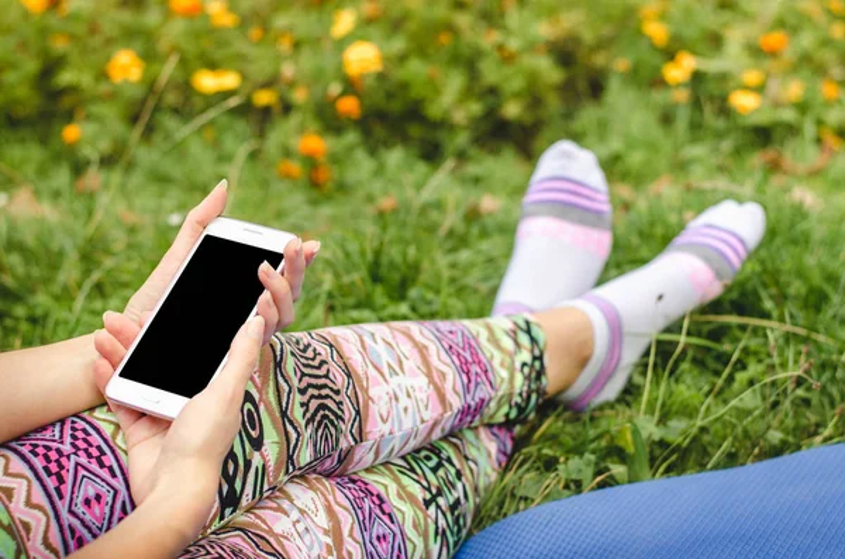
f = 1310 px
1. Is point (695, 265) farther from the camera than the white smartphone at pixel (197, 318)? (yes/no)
yes
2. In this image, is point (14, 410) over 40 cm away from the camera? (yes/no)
yes
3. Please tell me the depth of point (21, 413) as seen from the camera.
about 75.6 cm
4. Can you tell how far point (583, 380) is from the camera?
about 99.9 cm
